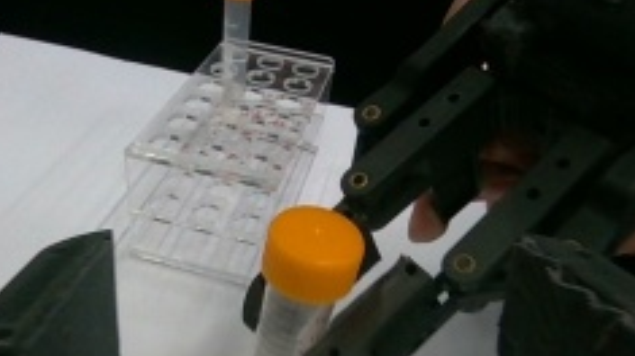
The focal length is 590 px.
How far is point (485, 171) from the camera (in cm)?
18.7
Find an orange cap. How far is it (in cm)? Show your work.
Position in the image: (314, 244)
Edges: (268, 239), (358, 269)
Size in the image = √((358 - 268)² + (269 - 239)²) = 95 px
Physical size ≈ 2.0 cm
Distance from the camera = focal length × physical size / size in the image = 590 × 2.0 / 95 = 12.4 cm
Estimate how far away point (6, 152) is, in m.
0.403
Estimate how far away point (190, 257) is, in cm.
33.9
